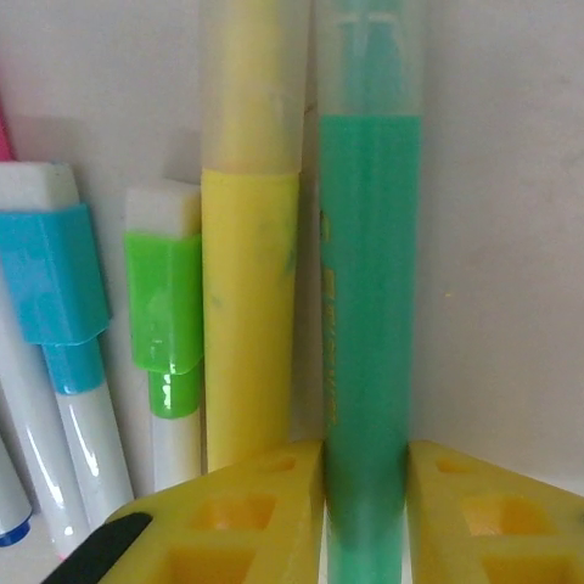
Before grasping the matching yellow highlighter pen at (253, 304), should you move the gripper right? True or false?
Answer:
false
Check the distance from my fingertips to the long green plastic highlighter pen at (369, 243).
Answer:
approximately 48 millimetres
